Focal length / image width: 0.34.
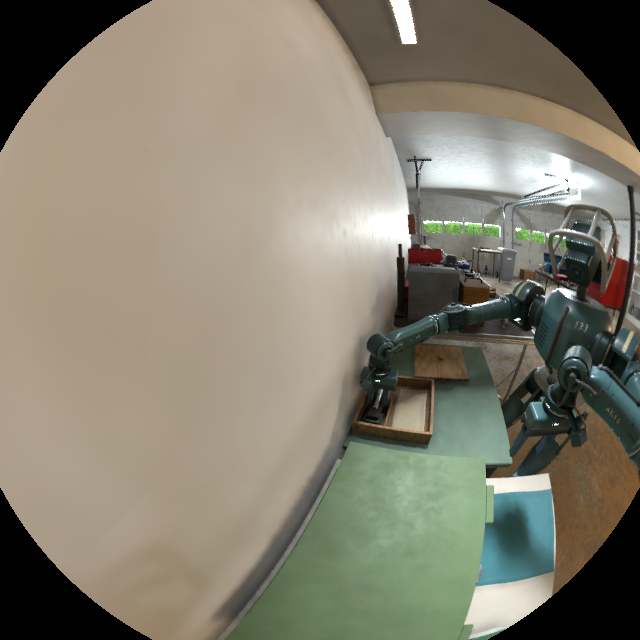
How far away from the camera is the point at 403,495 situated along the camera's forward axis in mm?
298

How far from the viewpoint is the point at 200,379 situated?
164mm

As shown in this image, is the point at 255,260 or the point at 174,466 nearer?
the point at 174,466

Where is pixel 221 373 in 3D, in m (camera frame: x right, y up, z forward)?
(-0.093, -0.050, 0.187)

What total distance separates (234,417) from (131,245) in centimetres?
18.6

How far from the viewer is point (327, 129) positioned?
348 mm

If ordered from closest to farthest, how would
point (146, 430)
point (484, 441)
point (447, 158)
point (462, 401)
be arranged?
point (146, 430), point (484, 441), point (462, 401), point (447, 158)

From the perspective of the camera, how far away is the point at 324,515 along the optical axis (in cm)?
28.5

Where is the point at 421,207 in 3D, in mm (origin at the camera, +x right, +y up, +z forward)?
(2967, 3289, 5300)

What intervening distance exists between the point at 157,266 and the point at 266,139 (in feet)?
0.684

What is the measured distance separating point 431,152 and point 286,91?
3.168 metres

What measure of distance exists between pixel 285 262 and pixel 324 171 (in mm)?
233

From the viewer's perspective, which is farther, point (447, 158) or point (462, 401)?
point (447, 158)

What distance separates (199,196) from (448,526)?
1.886 ft

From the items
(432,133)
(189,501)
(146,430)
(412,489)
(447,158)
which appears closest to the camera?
(146,430)

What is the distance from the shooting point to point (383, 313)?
103.1 centimetres

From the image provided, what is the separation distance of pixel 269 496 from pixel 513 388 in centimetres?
213.5

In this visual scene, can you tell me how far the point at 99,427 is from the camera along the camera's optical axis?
0.253 feet

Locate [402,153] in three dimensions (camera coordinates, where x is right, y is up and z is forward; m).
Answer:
(1.168, 2.357, 2.293)

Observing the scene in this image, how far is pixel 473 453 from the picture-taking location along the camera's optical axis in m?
0.419

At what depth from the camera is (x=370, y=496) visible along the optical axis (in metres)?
0.311

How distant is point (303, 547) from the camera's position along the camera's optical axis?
22.4 centimetres

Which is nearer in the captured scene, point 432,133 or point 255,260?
point 255,260
